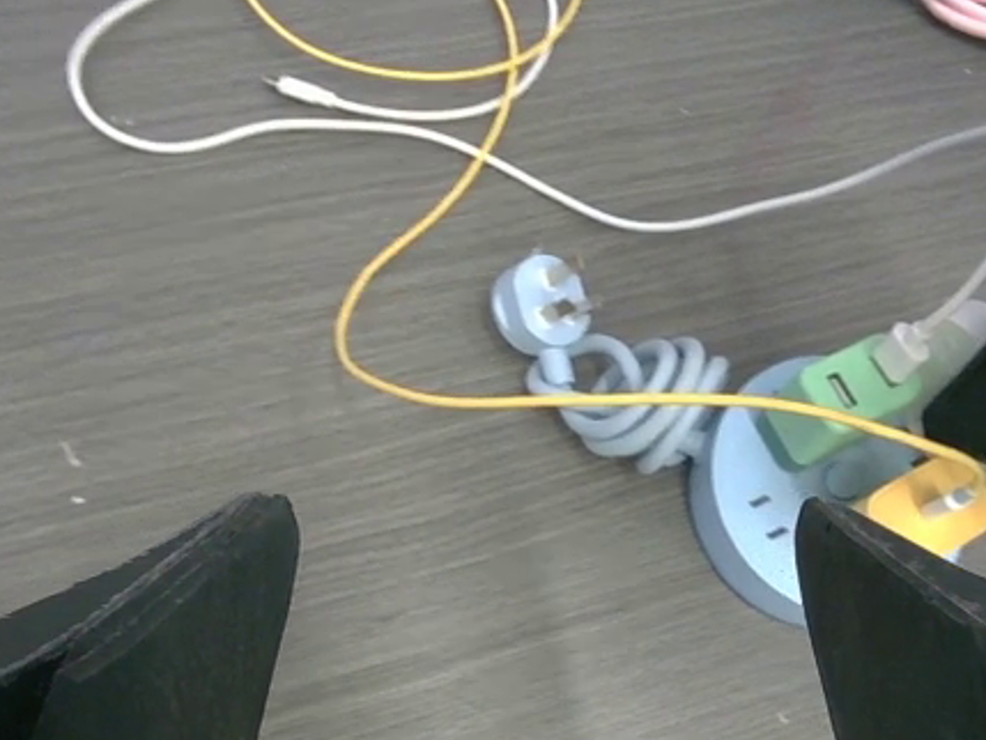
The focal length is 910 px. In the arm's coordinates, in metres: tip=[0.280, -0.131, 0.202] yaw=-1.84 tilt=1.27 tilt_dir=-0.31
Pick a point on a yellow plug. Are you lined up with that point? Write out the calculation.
Yellow plug: pixel (943, 511)
Spot straight below the gripper: (480, 658)
Offset right in the picture ≈ 0.141 m
Offset up in the picture ≈ 0.037 m
Picture right, in the arm's axes = (cos(yaw), sin(yaw)) = (cos(-1.84), sin(-1.84)) = (-0.266, -0.964)
Picture up, in the arm's axes = (-sin(yaw), cos(yaw)) = (0.964, -0.266)
Move = offset right * picture right + offset up * picture up = 0.141 * (-0.266, -0.964) + 0.037 * (0.964, -0.266) = (-0.002, -0.146) m
Target = tip + move = (0.280, -0.131) + (-0.002, -0.146) = (0.278, -0.277) m
Distance to move = sqrt((-0.002)^2 + (-0.146)^2) = 0.146 m
Lined up (within 0.02 m)? 0.146 >= 0.02, so no
